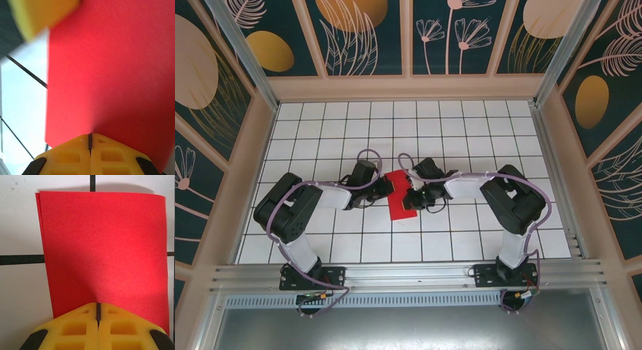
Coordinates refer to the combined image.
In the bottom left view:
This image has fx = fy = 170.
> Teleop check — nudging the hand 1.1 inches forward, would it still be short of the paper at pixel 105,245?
no
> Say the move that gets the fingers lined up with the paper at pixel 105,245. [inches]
Correction is 0.1 inches to the right and 1.3 inches up.
